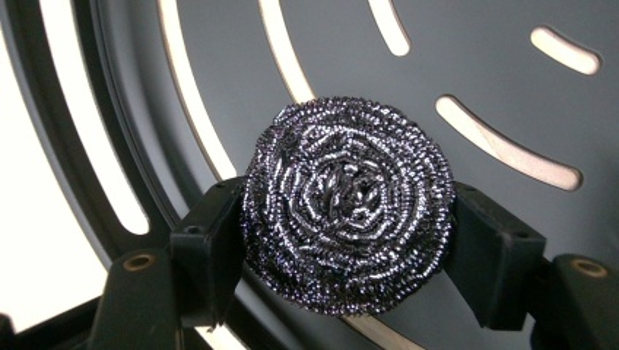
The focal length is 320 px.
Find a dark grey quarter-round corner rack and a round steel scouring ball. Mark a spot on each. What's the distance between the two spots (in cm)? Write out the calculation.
Dark grey quarter-round corner rack: at (473, 61), depth: about 11.7 cm
Round steel scouring ball: at (349, 194), depth: about 6.8 cm
Difference across the image: about 7.0 cm
Depth difference = 11.7 - 6.8 = 4.9 cm
Straight-line distance = sqrt(difference across the image^2 + depth difference^2) = sqrt(7.0^2 + 4.9^2) = 8.5 cm
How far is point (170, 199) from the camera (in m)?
0.124
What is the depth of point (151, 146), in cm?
12.5
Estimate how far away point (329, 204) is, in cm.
6.8
